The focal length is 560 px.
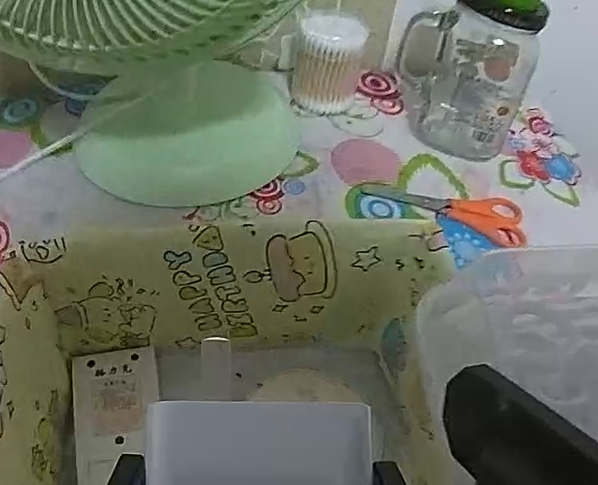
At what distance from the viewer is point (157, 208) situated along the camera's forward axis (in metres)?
0.379

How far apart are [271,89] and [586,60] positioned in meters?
0.396

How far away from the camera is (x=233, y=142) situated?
403mm

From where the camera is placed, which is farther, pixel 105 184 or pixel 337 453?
pixel 105 184

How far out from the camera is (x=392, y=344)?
0.932ft

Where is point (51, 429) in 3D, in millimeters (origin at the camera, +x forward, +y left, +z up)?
(225, 111, -82)

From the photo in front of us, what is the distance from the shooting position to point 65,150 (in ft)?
1.350

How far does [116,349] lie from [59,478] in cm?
7.4

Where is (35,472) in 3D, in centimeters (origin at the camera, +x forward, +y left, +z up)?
(19.4, 10.6, -9.0)

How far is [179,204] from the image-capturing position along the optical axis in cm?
38.0

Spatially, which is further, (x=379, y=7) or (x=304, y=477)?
(x=379, y=7)

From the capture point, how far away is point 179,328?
26.9 centimetres

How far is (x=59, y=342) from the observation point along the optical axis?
0.256 m

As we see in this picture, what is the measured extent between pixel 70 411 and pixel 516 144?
1.401ft

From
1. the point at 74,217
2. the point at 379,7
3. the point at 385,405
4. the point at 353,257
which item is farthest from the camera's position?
the point at 379,7

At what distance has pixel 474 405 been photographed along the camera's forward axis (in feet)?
0.299

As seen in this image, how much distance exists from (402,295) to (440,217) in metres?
0.147

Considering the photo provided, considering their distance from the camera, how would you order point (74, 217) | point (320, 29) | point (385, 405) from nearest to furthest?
1. point (385, 405)
2. point (74, 217)
3. point (320, 29)

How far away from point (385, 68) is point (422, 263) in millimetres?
339

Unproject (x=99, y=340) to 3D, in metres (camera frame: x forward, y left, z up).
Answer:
(0.266, 0.100, -0.048)

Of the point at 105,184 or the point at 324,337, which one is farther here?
the point at 105,184

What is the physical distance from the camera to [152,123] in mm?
397

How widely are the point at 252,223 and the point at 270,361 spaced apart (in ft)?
0.297
